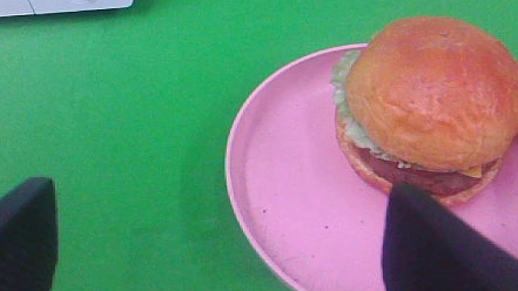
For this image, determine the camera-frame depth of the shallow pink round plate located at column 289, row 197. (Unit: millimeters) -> 399 mm.
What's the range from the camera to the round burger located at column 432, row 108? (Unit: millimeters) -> 315 mm.
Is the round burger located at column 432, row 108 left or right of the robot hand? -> Right.
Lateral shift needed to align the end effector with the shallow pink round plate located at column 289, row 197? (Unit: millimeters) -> Right by 49 mm.
